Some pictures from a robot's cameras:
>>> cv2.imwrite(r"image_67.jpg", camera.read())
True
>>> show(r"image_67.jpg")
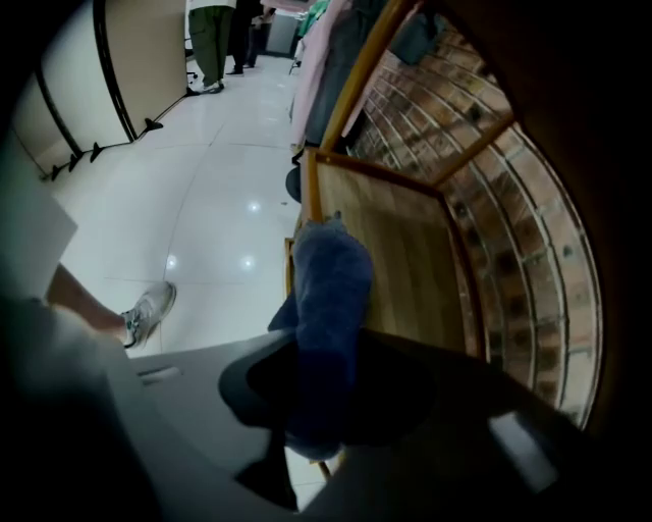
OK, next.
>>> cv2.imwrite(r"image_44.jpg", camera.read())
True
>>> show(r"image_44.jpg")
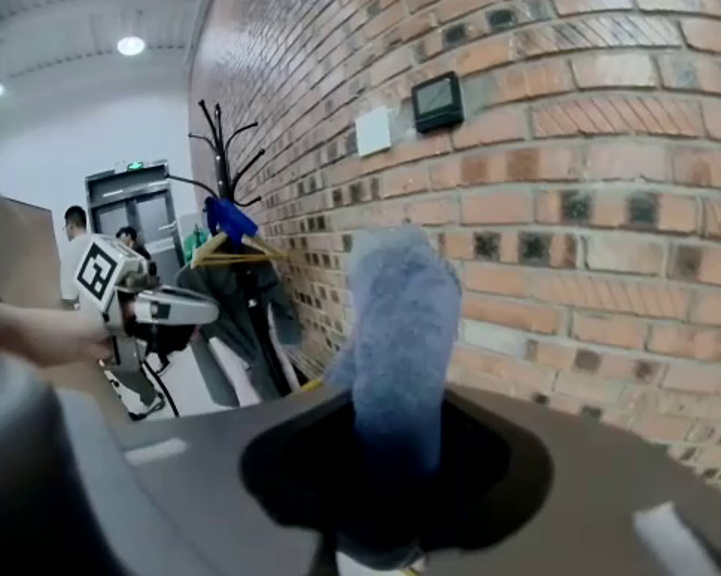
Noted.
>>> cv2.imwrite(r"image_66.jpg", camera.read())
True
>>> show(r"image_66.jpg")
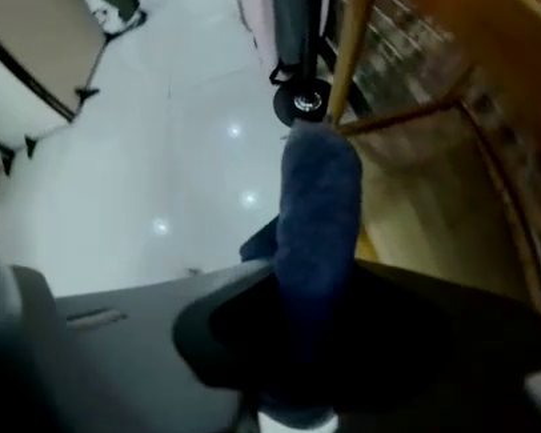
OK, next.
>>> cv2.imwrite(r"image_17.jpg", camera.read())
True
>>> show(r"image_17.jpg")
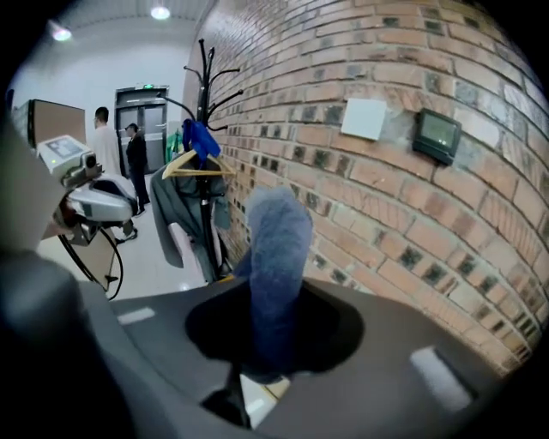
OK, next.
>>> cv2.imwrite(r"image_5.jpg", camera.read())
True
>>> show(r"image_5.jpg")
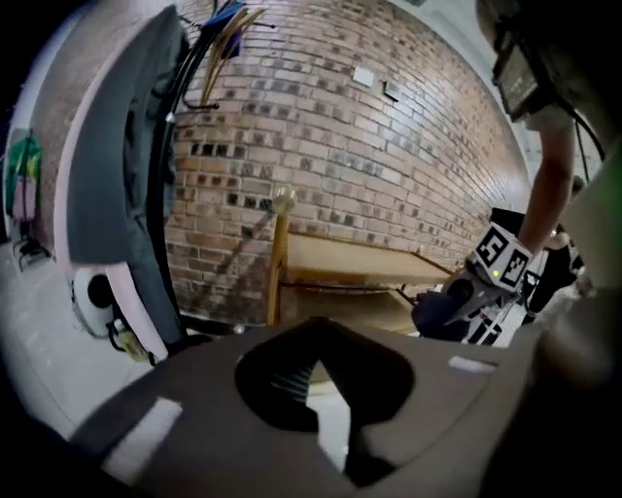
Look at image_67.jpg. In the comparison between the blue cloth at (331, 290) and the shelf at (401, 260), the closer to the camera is the blue cloth.
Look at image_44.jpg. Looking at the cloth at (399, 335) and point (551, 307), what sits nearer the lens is the cloth at (399, 335).
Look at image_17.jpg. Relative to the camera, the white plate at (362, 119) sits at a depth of 21.0 centimeters.
